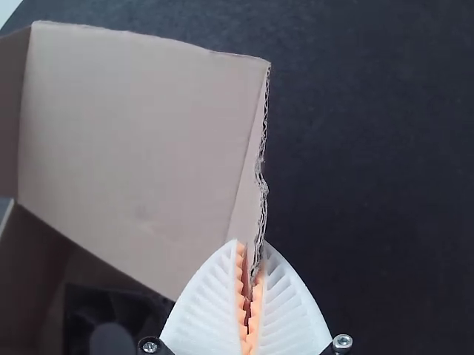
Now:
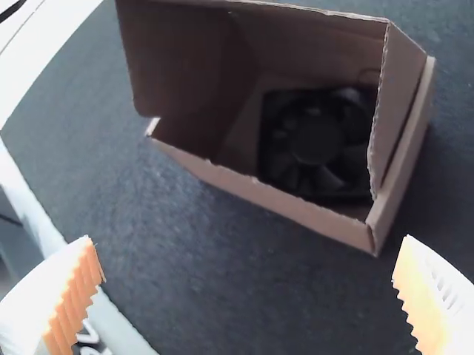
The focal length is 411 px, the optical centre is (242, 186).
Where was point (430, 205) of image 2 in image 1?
out of view
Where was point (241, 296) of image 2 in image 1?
out of view
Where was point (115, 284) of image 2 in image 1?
out of view
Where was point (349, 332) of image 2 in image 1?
out of view
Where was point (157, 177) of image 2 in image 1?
out of view
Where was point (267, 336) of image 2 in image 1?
out of view
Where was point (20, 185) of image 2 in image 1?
out of view
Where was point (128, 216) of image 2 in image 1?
out of view
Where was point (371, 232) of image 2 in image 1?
out of view
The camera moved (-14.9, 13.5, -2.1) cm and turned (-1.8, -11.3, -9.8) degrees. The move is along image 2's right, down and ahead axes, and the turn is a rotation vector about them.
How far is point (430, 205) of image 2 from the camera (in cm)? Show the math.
Same point in image 1: out of view, so can't triangulate
Depth ≈ 29.3 cm
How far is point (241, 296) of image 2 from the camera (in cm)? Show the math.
Same point in image 1: out of view, so can't triangulate
Depth ≈ 32.1 cm
